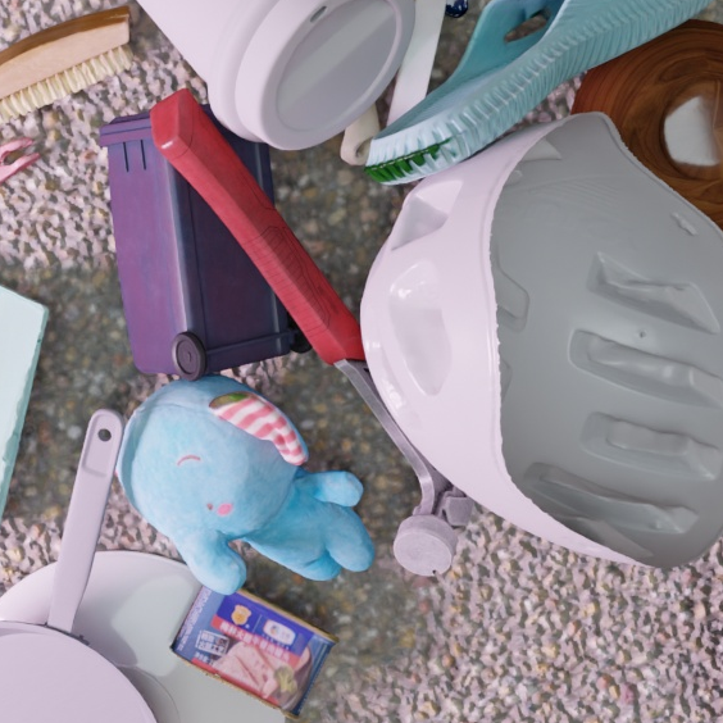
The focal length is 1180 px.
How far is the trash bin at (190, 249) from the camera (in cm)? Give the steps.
Edge pixels: (144, 112), (198, 378)
Actual size ≈ 16.8 cm
Size in pixels = √((198 − 144)² + (378 − 112)²) = 271 px
Distance from the camera = focal length × actual size ÷ size in pixels = 1180 × 16.8 ÷ 271 = 73.2 cm
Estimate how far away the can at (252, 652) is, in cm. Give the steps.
Edge pixels: (189, 611), (315, 679)
Actual size ≈ 9.5 cm
Size in pixels = √((315 − 189)² + (679 − 611)²) = 143 px
Distance from the camera = focal length × actual size ÷ size in pixels = 1180 × 9.5 ÷ 143 = 78.4 cm
